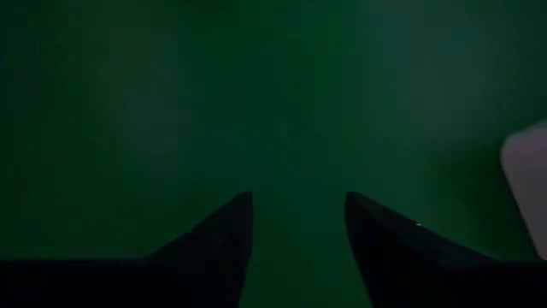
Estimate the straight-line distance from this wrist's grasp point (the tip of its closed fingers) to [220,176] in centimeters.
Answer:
8.6

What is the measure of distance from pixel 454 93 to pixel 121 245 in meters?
0.277

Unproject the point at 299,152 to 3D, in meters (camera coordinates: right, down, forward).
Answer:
(0.017, -0.003, 0.197)

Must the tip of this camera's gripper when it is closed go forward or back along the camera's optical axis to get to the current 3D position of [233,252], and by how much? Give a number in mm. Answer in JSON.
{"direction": "back", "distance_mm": 34}

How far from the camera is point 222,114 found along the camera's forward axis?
187 millimetres

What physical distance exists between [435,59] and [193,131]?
20.9 cm

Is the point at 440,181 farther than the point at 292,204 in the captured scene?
Yes

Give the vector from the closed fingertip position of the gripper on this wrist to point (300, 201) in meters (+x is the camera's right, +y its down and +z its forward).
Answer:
(0.006, 0.013, 0.084)

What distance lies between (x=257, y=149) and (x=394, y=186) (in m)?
0.109

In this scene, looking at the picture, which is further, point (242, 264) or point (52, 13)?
point (52, 13)

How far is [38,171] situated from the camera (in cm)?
15.7

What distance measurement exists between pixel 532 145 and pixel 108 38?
0.316m

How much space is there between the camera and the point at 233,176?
184 mm

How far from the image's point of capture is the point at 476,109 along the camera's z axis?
0.793ft

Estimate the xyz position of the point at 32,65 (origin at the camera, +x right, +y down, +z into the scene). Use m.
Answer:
(-0.144, -0.054, 0.163)

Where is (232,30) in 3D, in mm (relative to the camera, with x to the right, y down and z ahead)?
(-30, -89, 195)

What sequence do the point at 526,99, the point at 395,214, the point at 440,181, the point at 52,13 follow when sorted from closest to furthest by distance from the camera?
the point at 395,214 < the point at 52,13 < the point at 440,181 < the point at 526,99

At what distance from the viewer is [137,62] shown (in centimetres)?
17.7

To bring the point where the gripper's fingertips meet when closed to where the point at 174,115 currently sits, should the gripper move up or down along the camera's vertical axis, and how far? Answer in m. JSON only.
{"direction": "up", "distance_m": 0.045}

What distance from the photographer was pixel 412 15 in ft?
0.775

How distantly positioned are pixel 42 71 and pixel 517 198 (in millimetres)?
364

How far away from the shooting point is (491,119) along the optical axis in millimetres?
245

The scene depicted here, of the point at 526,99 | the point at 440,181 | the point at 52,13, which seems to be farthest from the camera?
the point at 526,99

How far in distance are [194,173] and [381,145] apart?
0.140 m

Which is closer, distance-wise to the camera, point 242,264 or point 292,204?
point 242,264

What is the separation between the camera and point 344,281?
0.194m

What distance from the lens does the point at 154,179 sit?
171 millimetres
